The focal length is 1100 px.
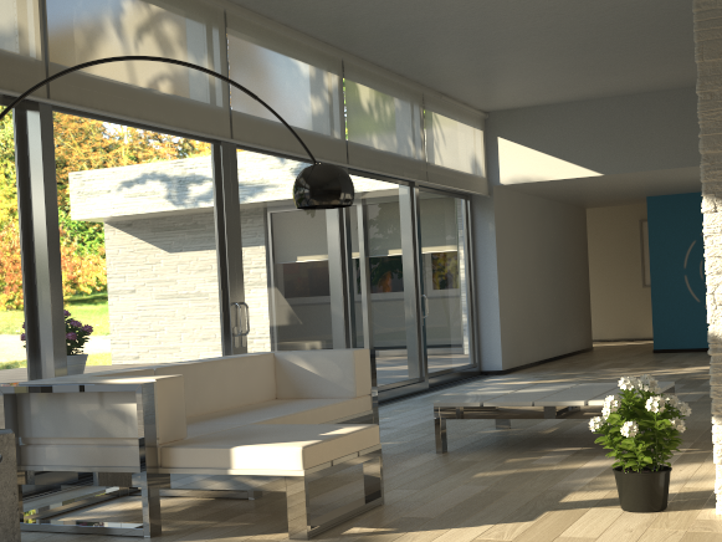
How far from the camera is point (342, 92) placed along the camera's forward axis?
9325mm

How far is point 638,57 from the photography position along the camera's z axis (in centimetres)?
1029

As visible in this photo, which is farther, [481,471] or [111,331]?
[111,331]

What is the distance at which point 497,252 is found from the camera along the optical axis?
12.9 m

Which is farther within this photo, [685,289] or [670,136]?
[685,289]

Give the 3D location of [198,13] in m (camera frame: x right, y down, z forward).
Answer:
(-1.07, -1.69, 7.33)

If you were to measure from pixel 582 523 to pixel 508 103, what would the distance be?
855cm

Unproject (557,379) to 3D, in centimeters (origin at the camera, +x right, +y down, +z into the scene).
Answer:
(209, 116, 1167)

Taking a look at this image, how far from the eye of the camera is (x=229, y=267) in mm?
7532

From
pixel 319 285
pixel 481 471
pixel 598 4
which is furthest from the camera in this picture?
pixel 319 285

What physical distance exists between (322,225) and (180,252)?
209 centimetres

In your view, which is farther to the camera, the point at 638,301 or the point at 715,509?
the point at 638,301

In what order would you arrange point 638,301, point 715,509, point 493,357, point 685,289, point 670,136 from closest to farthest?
point 715,509, point 670,136, point 493,357, point 685,289, point 638,301

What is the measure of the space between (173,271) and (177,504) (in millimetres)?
2066

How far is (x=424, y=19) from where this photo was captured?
8470mm

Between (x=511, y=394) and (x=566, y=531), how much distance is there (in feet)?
8.60

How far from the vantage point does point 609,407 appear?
14.7 feet

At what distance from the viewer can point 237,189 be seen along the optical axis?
771 centimetres

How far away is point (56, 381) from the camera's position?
4844 mm

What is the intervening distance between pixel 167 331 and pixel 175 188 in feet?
3.04

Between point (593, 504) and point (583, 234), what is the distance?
12.5 meters

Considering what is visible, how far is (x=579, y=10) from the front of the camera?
846 centimetres

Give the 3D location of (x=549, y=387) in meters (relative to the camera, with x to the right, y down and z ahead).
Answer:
(1.24, 0.77, 7.24)
